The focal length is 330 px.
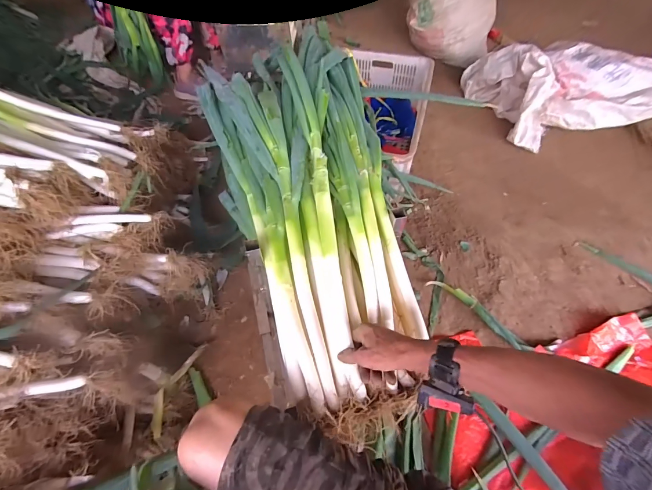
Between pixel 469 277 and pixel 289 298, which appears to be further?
pixel 469 277

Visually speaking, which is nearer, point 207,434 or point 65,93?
point 207,434

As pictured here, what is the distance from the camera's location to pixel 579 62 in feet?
3.964

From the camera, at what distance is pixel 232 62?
132.9cm

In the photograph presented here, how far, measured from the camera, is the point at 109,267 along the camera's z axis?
2.331 feet

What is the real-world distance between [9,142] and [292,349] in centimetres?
72.2

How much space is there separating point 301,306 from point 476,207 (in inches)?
33.42

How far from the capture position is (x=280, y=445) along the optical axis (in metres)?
0.417

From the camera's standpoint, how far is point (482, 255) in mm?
1046

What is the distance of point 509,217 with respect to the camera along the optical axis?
108.0cm

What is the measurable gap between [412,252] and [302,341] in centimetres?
63.5

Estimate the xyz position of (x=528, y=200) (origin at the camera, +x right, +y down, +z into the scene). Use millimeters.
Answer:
(678, -151, 1091)

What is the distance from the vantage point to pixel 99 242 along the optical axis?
748 millimetres

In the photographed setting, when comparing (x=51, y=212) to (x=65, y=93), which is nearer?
(x=51, y=212)

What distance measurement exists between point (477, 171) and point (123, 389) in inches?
50.82

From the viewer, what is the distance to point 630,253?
1.039m

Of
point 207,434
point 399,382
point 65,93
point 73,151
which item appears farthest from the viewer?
point 65,93

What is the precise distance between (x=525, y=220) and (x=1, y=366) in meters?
1.340

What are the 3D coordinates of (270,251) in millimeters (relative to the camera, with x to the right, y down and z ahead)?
(-101, 11, 587)

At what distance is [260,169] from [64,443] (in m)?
0.629

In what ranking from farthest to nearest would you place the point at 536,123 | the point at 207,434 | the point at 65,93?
the point at 65,93 > the point at 536,123 > the point at 207,434

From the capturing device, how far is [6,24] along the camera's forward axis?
147.6 centimetres

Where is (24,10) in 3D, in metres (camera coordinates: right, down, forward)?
(-1.590, -1.233, 1.713)
